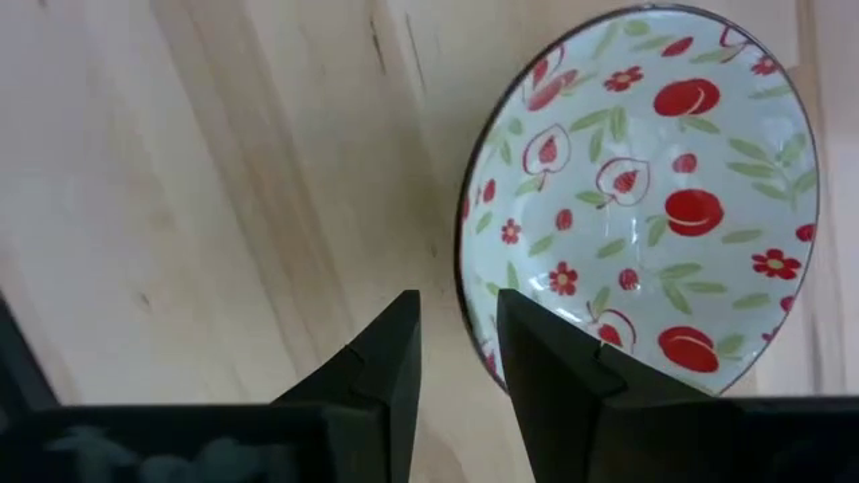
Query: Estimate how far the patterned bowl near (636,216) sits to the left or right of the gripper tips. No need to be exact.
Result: Should be 7 cm right.
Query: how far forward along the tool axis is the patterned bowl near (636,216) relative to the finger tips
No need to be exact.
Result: 6 cm from the fingertips.
